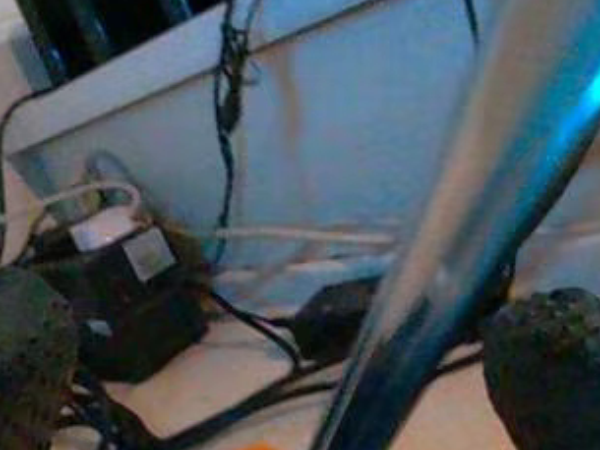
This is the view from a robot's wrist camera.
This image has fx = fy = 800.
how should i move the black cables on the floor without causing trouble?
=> lift them gently and don't yank, since they're tangled up near the black boxes.
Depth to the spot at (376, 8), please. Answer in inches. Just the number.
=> 17.5
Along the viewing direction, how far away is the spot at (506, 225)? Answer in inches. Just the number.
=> 2.5
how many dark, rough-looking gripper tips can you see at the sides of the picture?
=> two
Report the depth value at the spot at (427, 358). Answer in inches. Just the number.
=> 2.7
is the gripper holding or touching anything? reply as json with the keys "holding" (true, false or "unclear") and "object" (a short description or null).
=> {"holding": "unclear", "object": "long shiny metal thing between the gripper tips"}
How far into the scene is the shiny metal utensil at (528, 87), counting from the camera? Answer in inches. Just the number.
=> 2.3
